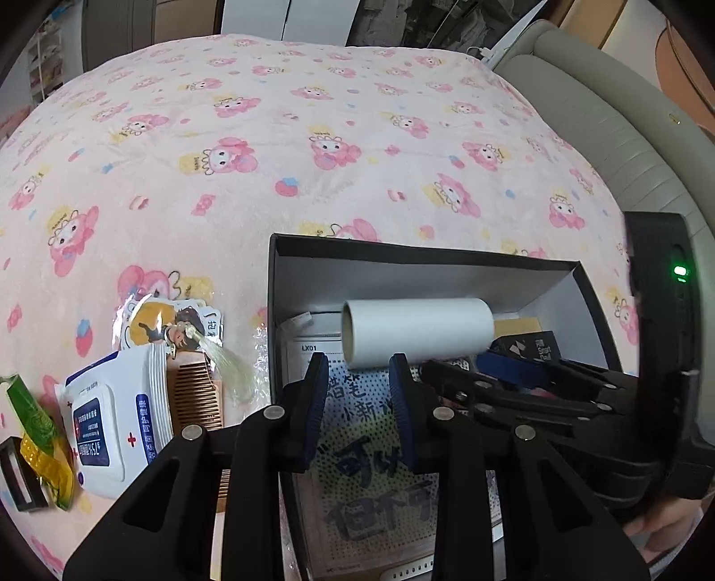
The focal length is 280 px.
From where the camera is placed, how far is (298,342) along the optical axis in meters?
0.18

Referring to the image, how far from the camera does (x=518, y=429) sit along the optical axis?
2.53 inches

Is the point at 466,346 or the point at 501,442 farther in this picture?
the point at 466,346

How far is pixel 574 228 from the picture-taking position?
0.35 m

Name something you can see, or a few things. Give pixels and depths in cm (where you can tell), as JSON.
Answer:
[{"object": "open black box", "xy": [420, 252], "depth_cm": 16.1}, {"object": "brown comb", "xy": [196, 393], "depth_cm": 16.0}, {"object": "white paper roll", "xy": [418, 333], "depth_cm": 15.9}, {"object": "tassel", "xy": [178, 333], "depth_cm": 17.3}, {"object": "grey padded headboard", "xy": [625, 147]}]

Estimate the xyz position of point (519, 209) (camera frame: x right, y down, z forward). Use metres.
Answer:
(0.265, -0.131, 0.373)

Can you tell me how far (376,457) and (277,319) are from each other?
113 mm

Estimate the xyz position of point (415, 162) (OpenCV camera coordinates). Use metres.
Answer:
(0.089, -0.192, 0.375)

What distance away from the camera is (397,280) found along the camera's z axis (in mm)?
181

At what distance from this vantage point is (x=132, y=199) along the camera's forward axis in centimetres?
21.1

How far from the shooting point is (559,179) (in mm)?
415

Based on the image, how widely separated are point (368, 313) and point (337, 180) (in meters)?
0.22

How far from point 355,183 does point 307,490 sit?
0.32m

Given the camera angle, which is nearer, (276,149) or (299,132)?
(276,149)

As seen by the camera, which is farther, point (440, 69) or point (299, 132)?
point (440, 69)

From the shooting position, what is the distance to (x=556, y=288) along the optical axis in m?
0.25

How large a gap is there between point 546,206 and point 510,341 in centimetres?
31.4

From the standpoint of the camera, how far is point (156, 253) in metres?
0.20
